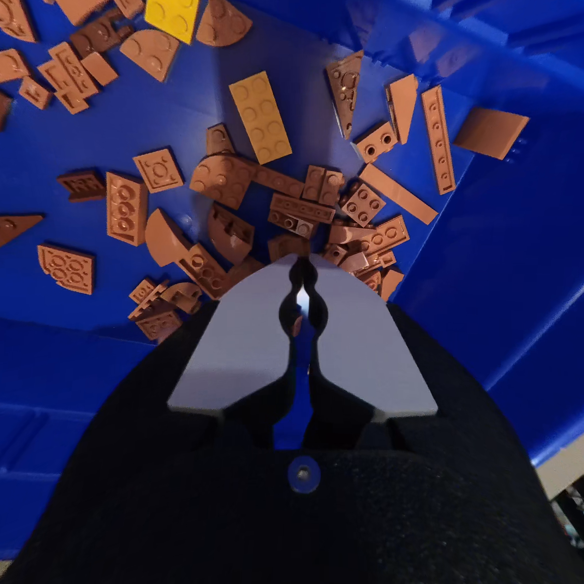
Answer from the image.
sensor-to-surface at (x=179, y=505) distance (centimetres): 4.9
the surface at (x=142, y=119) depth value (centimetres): 12.1
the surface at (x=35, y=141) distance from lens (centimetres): 12.5
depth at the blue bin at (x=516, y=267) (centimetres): 10.6
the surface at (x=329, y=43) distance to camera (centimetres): 10.7
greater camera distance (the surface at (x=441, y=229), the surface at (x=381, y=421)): surface at (x=441, y=229)
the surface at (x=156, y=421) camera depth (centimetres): 6.4
